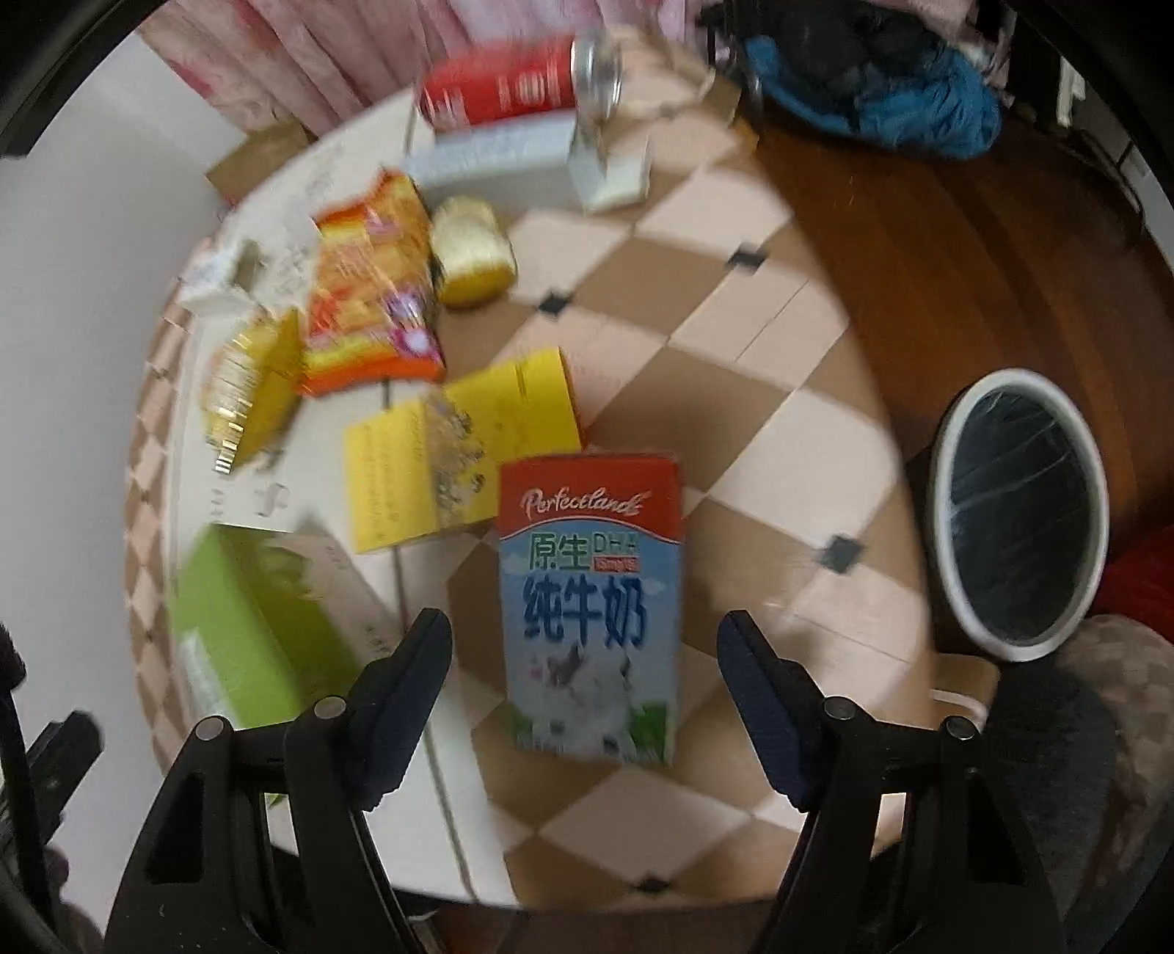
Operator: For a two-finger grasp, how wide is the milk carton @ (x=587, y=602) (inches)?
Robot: 1.7 inches.
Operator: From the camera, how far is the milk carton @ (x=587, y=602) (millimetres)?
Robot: 102 millimetres.
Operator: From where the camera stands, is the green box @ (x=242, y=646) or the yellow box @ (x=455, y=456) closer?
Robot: The green box.
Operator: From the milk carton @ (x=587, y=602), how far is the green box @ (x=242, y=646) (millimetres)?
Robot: 114 millimetres.
